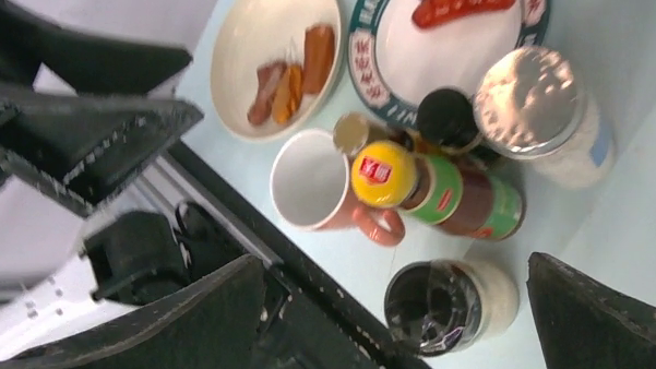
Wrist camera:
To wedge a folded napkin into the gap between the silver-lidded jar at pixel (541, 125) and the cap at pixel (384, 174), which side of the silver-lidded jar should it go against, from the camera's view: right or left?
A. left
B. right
A

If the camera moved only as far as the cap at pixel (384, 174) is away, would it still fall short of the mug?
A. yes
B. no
A

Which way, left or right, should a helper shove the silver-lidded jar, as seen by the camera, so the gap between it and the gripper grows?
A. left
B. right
B

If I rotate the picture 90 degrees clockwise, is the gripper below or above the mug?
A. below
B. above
A

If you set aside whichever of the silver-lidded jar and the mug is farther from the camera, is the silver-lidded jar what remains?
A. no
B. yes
B

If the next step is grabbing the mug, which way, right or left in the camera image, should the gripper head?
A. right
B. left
B

